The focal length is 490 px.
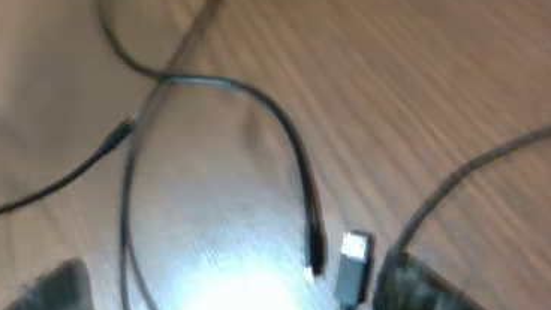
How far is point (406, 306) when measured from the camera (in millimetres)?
83

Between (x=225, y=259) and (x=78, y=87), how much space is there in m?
0.215

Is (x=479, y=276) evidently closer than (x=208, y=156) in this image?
Yes

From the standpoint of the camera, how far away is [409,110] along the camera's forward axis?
298 mm

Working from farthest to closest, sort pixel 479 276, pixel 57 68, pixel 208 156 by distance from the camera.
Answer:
pixel 57 68, pixel 208 156, pixel 479 276

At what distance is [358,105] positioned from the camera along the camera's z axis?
311mm

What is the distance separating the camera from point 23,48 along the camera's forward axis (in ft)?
1.532

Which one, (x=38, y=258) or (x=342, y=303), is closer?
(x=342, y=303)

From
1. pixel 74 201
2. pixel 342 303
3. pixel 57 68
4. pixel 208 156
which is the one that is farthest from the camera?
pixel 57 68

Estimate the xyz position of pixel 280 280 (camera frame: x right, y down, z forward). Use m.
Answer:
(0.002, 0.079, 0.315)

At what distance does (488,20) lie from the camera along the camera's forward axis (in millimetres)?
286

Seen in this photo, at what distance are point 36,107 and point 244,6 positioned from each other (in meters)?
0.233

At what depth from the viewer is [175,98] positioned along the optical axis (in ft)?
1.225

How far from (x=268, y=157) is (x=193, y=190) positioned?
2.50 inches

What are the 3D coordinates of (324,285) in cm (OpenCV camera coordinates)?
(2.8, 7.8, 30.3)

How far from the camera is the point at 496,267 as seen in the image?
0.877 ft

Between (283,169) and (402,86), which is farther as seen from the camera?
(283,169)

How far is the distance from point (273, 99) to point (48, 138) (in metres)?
0.229

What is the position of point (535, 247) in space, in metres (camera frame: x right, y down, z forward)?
(0.130, 0.046, 0.261)

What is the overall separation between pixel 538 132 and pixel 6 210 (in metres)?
0.432

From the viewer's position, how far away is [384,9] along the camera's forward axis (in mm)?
313

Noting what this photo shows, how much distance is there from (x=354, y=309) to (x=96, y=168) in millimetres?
235

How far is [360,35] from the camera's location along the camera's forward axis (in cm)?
31.8
